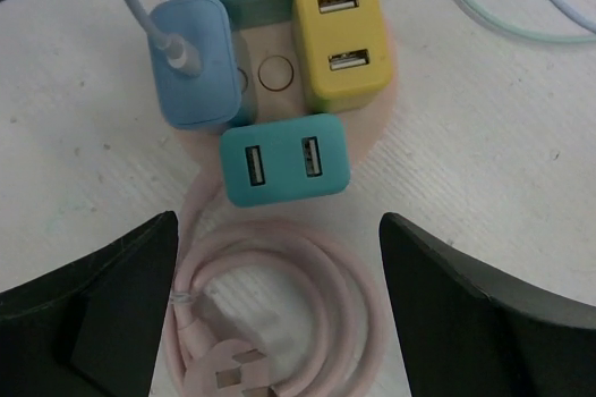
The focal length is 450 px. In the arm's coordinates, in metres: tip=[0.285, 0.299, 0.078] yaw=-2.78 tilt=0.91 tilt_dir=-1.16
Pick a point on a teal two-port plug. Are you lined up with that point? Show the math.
Teal two-port plug: at (289, 160)
Spot straight below the gripper: (288, 212)
Error right in the picture ≈ 0.005 m
Error up in the picture ≈ 0.021 m
Picture right, in the arm's axes = (cos(yaw), sin(yaw)) = (cos(-2.78), sin(-2.78)) = (-0.935, -0.354)
Picture up, in the arm's axes = (-sin(yaw), cos(yaw)) = (0.354, -0.935)
Move = error right × picture right + error up × picture up = 0.005 × (-0.935, -0.354) + 0.021 × (0.354, -0.935) = (0.003, -0.021) m
Target = tip + move = (0.285, 0.299) + (0.003, -0.021) = (0.288, 0.278) m
Distance to move = √(0.003² + (-0.021)²) = 0.021 m
Lined up (within 0.02 m)? 0.021 ≥ 0.02, so no
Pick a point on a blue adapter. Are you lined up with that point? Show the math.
Blue adapter: at (203, 101)
Spot straight below the gripper: (288, 212)
Error right in the picture ≈ -0.022 m
Error up in the picture ≈ 0.040 m
Picture right, in the arm's axes = (cos(yaw), sin(yaw)) = (cos(-2.78), sin(-2.78)) = (-0.935, -0.354)
Picture up, in the arm's axes = (-sin(yaw), cos(yaw)) = (0.354, -0.935)
Move = error right × picture right + error up × picture up = -0.022 × (-0.935, -0.354) + 0.040 × (0.354, -0.935) = (0.035, -0.030) m
Target = tip + move = (0.285, 0.299) + (0.035, -0.030) = (0.320, 0.269) m
Distance to move = √(0.035² + (-0.030)²) = 0.046 m
Lined up (within 0.02 m)? 0.046 ≥ 0.02, so no
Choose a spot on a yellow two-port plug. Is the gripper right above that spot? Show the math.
Yellow two-port plug: at (339, 30)
Spot straight below the gripper: (288, 212)
Error right in the picture ≈ 0.021 m
Error up in the picture ≈ 0.061 m
Picture right, in the arm's axes = (cos(yaw), sin(yaw)) = (cos(-2.78), sin(-2.78)) = (-0.935, -0.354)
Picture up, in the arm's axes = (-sin(yaw), cos(yaw)) = (0.354, -0.935)
Move = error right × picture right + error up × picture up = 0.021 × (-0.935, -0.354) + 0.061 × (0.354, -0.935) = (0.002, -0.064) m
Target = tip + move = (0.285, 0.299) + (0.002, -0.064) = (0.287, 0.235) m
Distance to move = √(0.002² + (-0.064)²) = 0.064 m
Lined up (within 0.02 m)? 0.064 ≥ 0.02, so no
